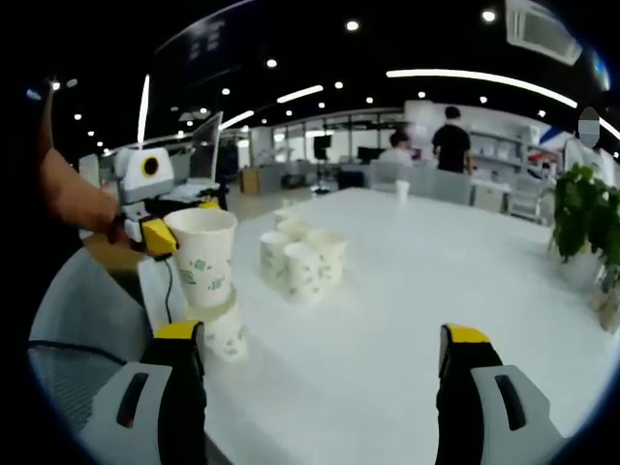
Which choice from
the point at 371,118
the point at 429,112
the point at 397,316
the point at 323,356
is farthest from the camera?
the point at 371,118

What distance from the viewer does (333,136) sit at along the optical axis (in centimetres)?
536.2

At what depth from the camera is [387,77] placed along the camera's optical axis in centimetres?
305.7

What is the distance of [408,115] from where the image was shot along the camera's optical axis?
393.5cm

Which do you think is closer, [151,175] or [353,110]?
[151,175]

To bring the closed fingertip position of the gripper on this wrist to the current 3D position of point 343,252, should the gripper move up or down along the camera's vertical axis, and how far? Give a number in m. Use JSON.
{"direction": "up", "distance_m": 0.028}

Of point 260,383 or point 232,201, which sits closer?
point 260,383

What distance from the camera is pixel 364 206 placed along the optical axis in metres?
0.827

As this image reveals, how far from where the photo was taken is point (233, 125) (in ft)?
16.707

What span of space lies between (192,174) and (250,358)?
76.5 centimetres

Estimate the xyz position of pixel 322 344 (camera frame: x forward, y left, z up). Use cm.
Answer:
(23.1, -0.4, -13.6)

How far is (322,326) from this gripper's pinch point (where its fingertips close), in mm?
149

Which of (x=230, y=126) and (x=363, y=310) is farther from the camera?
(x=230, y=126)

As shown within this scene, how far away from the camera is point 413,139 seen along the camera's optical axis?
8.506 feet

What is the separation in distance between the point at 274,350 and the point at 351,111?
6018 mm

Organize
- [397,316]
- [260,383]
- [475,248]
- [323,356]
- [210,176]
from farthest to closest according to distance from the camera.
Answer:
[210,176] > [475,248] > [397,316] > [323,356] > [260,383]

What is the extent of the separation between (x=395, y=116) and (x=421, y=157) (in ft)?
8.944

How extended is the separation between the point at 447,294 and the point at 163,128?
6.893 metres

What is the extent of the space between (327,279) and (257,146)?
19.156 feet

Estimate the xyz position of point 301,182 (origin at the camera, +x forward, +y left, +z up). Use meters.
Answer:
(5.435, 0.469, 1.446)

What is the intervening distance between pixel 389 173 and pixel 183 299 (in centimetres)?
115.6

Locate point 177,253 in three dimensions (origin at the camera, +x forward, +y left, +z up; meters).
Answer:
(0.146, 0.122, -0.015)

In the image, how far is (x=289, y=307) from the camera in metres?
0.299

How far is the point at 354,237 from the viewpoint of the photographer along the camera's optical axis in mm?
538

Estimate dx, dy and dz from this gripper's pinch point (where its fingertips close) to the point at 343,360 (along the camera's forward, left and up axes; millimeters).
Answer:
(77, -17, -90)

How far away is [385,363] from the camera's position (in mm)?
194

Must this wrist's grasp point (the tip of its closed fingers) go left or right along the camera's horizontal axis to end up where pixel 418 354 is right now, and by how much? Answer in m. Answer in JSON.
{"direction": "right", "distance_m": 0.110}
